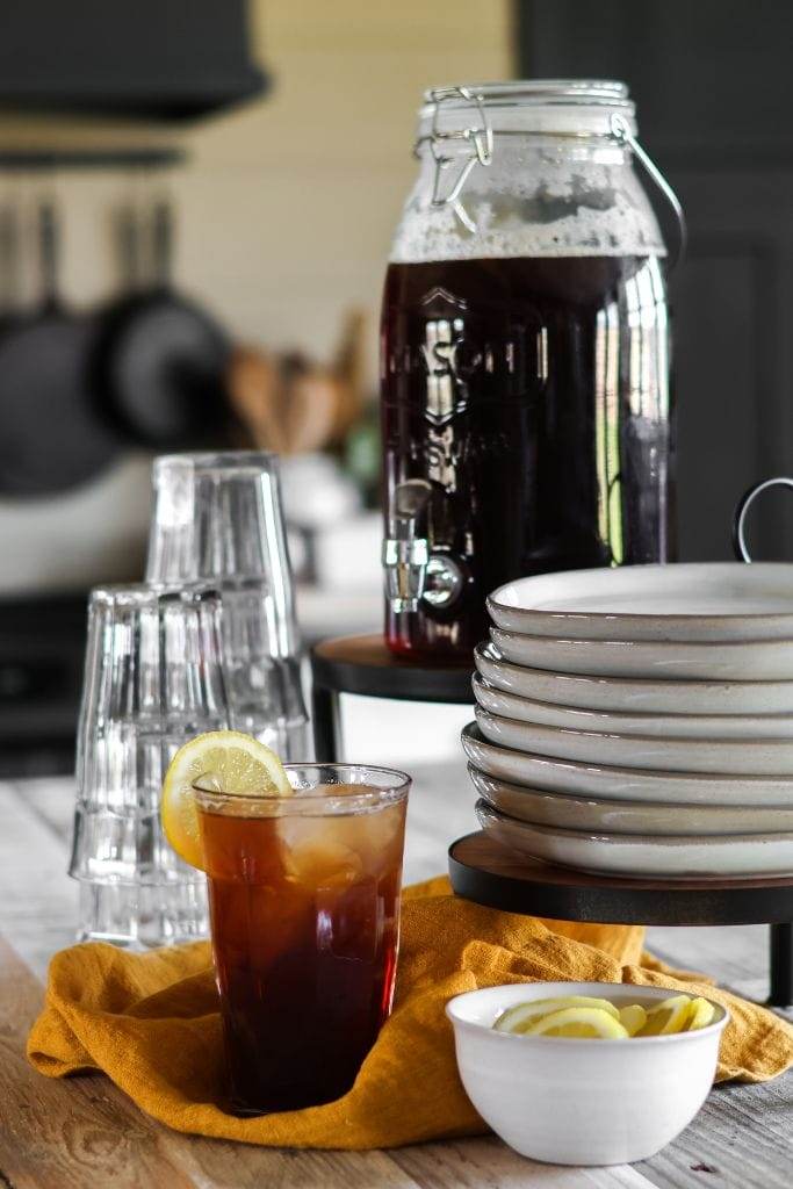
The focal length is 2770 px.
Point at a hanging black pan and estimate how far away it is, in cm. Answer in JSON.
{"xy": [161, 362], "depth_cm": 372.4}
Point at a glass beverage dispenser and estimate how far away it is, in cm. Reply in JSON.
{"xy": [519, 357], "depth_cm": 141.5}
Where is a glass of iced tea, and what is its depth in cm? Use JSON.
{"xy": [304, 928], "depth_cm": 121.0}
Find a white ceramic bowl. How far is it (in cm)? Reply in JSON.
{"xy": [582, 1078], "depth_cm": 113.4}
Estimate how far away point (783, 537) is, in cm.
392.4
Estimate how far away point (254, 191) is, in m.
3.768
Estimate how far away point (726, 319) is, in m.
3.913
